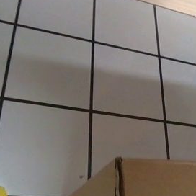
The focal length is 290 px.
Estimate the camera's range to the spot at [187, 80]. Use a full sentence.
Relative to the camera, the spot at [187, 80] sits at a depth of 40.7 cm.
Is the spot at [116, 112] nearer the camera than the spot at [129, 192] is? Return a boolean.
False
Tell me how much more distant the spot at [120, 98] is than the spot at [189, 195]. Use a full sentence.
Along the depth axis, the spot at [120, 98] lies beyond the spot at [189, 195] by 19.5 cm.
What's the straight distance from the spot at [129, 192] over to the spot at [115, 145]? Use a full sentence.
Taking depth into account, the spot at [129, 192] and the spot at [115, 145] are 17.7 cm apart.
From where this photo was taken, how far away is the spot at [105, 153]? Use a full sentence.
From where the picture was taken, the spot at [105, 153] is about 32.1 cm away.
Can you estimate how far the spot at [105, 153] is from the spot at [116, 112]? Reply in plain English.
Straight-line distance, the spot at [116, 112] to the spot at [105, 153]: 5.3 cm.
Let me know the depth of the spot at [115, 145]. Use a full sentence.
Looking through the camera, the spot at [115, 145] is about 32.9 cm away.
